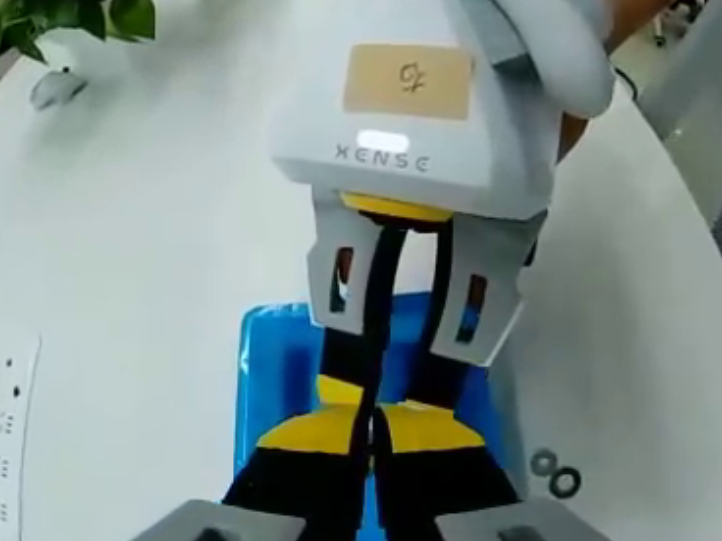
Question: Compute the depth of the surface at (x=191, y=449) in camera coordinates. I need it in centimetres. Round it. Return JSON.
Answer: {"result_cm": 23}

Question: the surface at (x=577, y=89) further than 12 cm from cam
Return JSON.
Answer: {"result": false}

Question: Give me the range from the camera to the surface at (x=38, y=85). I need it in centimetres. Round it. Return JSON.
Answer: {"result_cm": 47}

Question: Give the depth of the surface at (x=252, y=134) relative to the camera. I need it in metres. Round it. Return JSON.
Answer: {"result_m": 0.36}

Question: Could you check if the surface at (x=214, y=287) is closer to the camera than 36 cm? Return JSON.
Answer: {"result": true}

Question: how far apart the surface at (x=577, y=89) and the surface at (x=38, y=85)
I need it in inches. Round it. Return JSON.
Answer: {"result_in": 29}

